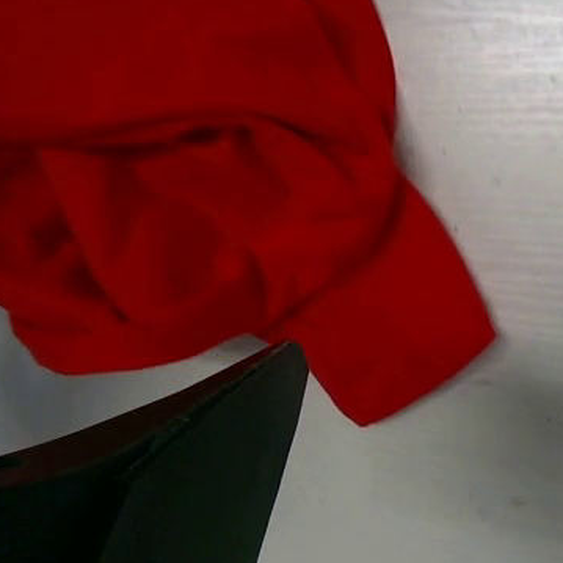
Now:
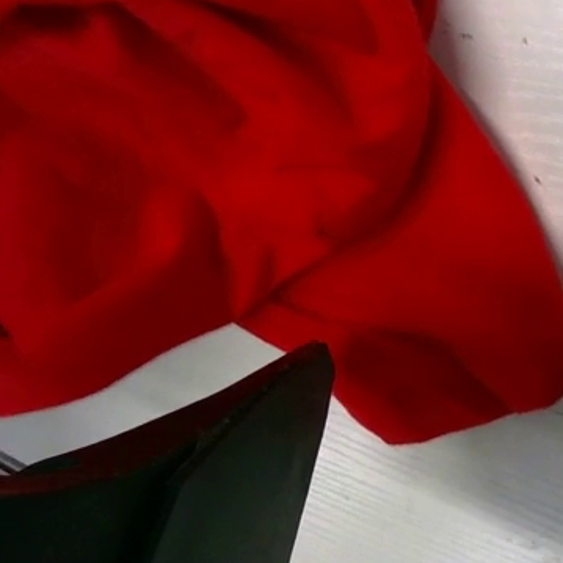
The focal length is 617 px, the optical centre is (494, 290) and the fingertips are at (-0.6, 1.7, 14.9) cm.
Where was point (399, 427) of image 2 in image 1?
[369, 411]
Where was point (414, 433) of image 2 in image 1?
[380, 413]
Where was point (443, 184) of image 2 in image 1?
[402, 234]
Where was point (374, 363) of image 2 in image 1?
[357, 359]
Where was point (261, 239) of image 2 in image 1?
[289, 268]
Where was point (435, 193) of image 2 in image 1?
[397, 240]
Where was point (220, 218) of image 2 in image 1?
[259, 258]
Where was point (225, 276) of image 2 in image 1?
[264, 293]
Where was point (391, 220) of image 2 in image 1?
[370, 258]
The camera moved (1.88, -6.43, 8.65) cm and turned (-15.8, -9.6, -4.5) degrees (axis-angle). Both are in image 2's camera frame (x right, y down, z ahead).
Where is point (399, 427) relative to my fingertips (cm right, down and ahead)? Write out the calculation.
In image 1: (369, 411)
Lens distortion: small
With the camera's turn undone = (369, 411) rotated by (15.8, 9.6, 4.5) degrees = (473, 233)
Disparity in y = 233 - 427 = -194 px
Pixels from centre = 233 - 290 = -57 px
Depth = (focal length * move down - pixels from centre * move ahead) / disparity = (617 * (-6.43) - (-57) * 8.65) / (-194) = (-3967.31 - (-493.05)) / (-194) = -3474.26 / (-194) = 17.9 cm
Right of the camera = (x - centre x) * depth / focal length = (399 - 494) * 17.9 / 617 = -2.8 cm
Down from the camera = (y - centre y) * depth / focal length = (427 - 290) * 17.9 / 617 = 4.0 cm
Offset = (right, down, depth) - fingertips = (-2.8, 4.0, 17.9) - (-0.6, 1.7, 14.9) = (-2.2, 2.3, 3.0) cm
Between the fingers? no
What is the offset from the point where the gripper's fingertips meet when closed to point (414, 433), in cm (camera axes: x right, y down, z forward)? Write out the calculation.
In image 1: (380, 413)
Lens distortion: small
With the camera's turn undone = (380, 413) rotated by (15.8, 9.6, 4.5) degrees = (484, 235)
Disparity in y = 235 - 433 = -198 px
Pixels from centre = 235 - 290 = -55 px
Depth = (focal length * move down - pixels from centre * move ahead) / disparity = (617 * (-6.43) - (-55) * 8.65) / (-198) = (-3967.31 - (-475.75)) / (-198) = -3491.56 / (-198) = 17.6 cm
Right of the camera = (x - centre x) * depth / focal length = (414 - 494) * 17.6 / 617 = -2.3 cm
Down from the camera = (y - centre y) * depth / focal length = (433 - 290) * 17.6 / 617 = 4.1 cm
Offset = (right, down, depth) - fingertips = (-2.3, 4.1, 17.6) - (-0.6, 1.7, 14.9) = (-1.7, 2.4, 2.7) cm
Between the fingers? no
